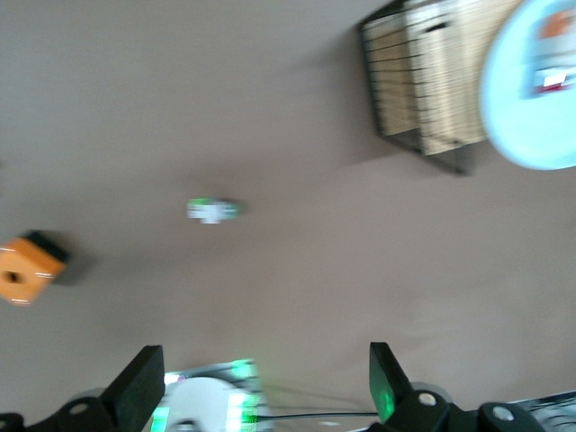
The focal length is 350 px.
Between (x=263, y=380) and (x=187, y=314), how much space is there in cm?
21.3

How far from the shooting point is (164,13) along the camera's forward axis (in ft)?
1.469

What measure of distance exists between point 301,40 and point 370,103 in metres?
0.131

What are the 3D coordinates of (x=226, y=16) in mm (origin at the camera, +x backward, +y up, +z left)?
(-453, 266, 84)

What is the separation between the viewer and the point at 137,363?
131 mm

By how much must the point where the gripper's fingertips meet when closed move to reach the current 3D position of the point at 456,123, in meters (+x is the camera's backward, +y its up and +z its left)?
(-0.197, 0.163, -0.183)

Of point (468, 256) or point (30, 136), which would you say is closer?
point (30, 136)

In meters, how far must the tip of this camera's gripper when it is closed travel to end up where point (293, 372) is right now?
0.585

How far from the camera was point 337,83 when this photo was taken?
1.617 feet

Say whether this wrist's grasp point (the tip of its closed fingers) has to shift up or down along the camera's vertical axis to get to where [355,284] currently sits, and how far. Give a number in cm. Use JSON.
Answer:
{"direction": "down", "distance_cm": 5.4}

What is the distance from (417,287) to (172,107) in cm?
51.0

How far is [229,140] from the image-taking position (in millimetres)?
514

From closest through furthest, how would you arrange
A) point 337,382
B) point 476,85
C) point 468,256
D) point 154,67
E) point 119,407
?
point 119,407 → point 476,85 → point 154,67 → point 468,256 → point 337,382

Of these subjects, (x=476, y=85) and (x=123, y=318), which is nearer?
(x=476, y=85)

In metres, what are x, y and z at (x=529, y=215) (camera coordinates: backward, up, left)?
(-0.593, 0.007, -0.410)

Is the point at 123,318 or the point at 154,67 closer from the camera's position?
the point at 154,67

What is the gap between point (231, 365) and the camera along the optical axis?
68.0 cm

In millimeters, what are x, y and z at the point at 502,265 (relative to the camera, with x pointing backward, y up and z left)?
(-629, -82, -385)

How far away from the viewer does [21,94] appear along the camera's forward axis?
47.2 centimetres

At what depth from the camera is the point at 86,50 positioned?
1.502ft

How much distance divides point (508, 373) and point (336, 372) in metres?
0.373

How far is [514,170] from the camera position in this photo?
560mm

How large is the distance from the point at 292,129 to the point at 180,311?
376 millimetres

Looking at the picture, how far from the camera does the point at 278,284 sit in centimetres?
61.6

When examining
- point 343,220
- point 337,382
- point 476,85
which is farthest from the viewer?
point 337,382

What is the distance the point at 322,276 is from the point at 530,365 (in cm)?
51.1

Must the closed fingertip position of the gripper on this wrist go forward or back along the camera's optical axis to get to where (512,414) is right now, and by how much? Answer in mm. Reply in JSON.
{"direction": "back", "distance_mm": 71}
